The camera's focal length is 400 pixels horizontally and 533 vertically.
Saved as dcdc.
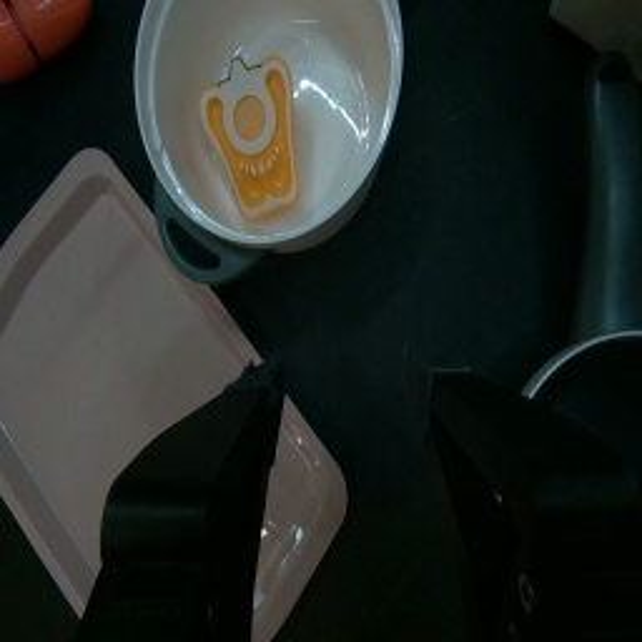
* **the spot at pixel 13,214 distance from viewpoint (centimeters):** 24
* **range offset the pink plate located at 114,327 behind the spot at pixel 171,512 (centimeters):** 16
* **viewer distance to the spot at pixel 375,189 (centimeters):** 21
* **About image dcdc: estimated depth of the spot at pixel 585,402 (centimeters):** 17
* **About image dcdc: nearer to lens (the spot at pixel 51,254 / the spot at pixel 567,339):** spot at pixel 567,339
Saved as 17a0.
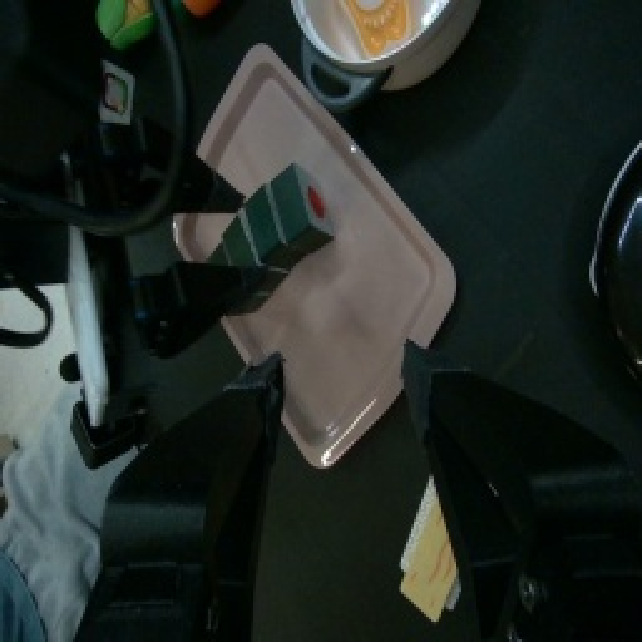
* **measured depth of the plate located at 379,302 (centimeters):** 27
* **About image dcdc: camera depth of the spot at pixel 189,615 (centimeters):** 7
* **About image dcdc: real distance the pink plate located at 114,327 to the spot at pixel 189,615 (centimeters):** 19
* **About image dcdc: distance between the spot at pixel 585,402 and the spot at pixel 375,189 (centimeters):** 12
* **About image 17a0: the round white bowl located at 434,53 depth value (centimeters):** 22
